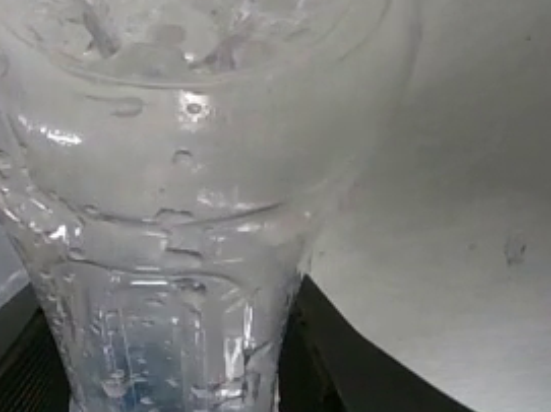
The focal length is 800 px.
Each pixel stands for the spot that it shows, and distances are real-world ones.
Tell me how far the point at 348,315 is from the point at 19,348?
12.4 cm

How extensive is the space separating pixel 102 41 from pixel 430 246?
0.097 m

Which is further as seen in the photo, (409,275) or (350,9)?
(409,275)

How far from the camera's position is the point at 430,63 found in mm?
154

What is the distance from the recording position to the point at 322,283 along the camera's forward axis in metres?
0.208

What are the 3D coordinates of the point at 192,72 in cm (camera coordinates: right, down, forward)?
(-1.2, -2.0, 11.6)

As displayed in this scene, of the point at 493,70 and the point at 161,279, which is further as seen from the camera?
the point at 493,70

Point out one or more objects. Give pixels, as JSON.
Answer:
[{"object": "unlabelled clear bottle", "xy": [173, 98]}]

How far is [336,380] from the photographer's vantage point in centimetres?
9.1

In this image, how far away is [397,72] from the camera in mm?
153

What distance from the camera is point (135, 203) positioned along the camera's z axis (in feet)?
0.347

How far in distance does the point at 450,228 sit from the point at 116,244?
0.092 meters

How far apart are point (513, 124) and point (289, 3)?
53 millimetres

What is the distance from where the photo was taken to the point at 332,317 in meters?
0.114

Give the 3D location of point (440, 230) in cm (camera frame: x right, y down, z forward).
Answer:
(3.6, 0.5, 17.9)

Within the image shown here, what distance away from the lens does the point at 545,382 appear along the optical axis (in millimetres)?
196

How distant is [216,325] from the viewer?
0.120 metres

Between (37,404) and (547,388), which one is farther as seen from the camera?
(547,388)
